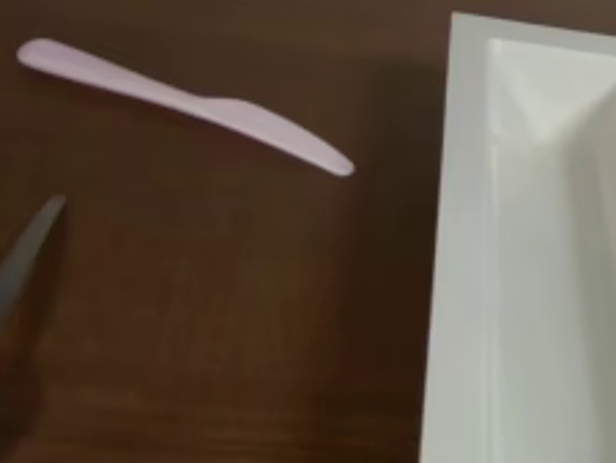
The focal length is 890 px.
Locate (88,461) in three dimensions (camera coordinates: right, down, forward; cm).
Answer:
(-6.4, 6.9, 28.8)

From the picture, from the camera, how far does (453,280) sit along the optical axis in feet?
0.894

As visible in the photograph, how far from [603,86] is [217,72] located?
19.0 cm

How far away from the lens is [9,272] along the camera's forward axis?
348mm

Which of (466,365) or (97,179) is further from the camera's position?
(97,179)

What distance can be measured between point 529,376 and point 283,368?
88mm

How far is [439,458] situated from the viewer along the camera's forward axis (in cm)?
22.2

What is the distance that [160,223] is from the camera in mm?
372

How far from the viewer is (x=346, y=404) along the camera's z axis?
0.304 metres

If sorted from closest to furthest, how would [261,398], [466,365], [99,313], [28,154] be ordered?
[466,365]
[261,398]
[99,313]
[28,154]

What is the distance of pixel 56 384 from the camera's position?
0.310 m

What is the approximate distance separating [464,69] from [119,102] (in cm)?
16.2

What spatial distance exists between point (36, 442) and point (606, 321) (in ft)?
0.668

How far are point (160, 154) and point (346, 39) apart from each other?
0.138 meters

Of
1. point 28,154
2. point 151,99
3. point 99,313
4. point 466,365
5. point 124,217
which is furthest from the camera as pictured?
point 151,99

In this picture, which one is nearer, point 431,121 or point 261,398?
point 261,398

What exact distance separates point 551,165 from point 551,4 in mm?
172

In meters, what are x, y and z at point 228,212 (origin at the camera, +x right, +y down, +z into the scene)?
(-0.030, -0.008, 0.378)

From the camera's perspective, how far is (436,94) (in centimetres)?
45.4

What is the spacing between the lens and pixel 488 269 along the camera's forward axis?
0.911ft

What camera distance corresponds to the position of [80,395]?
0.307 meters

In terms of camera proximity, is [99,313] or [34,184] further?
[34,184]

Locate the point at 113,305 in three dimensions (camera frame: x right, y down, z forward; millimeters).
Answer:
(-66, 26, 338)
